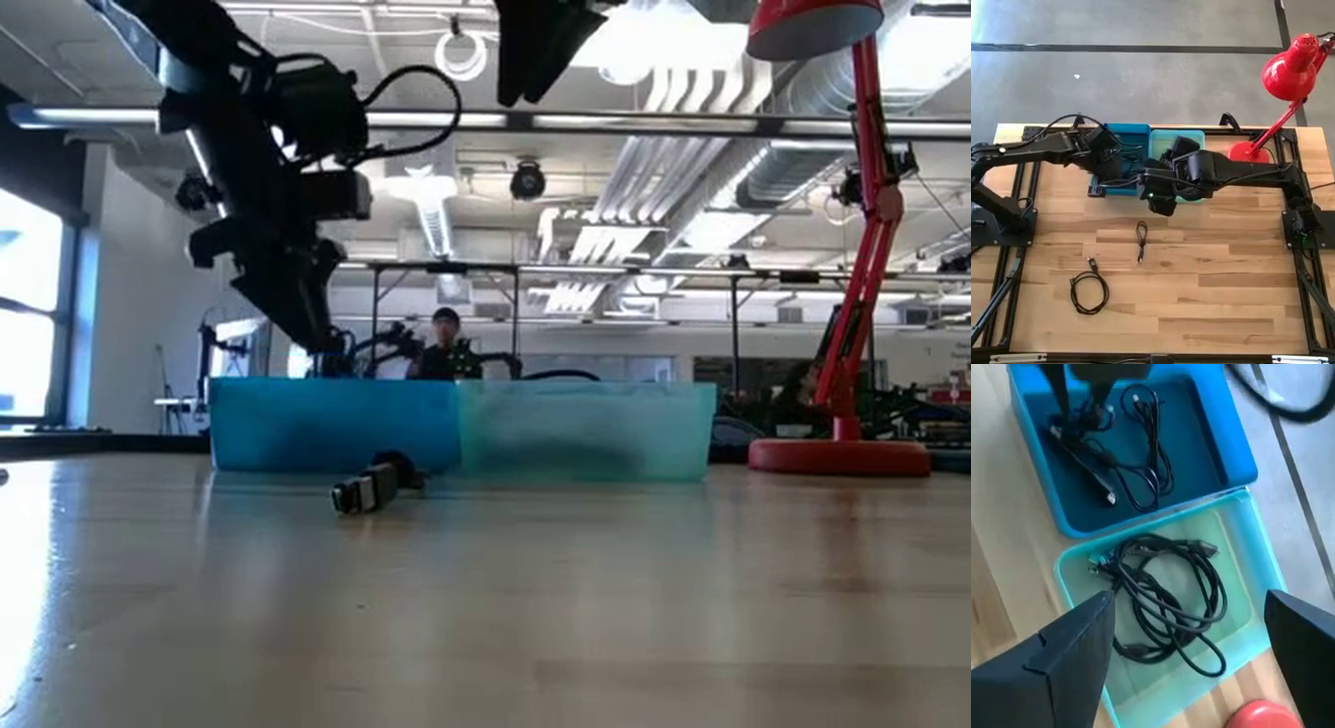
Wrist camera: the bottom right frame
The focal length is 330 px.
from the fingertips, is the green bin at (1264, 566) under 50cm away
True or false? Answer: true
